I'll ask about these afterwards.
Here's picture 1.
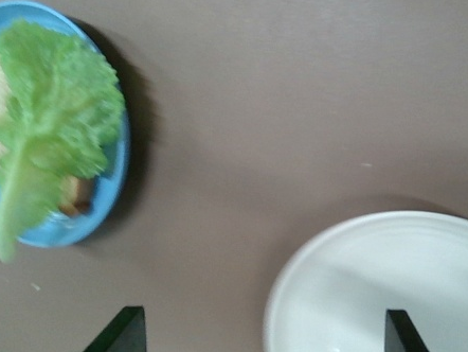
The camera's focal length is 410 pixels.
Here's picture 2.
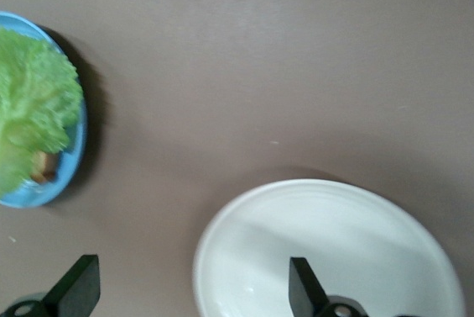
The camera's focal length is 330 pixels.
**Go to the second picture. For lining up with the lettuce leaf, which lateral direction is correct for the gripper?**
left

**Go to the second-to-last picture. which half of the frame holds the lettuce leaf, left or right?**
left

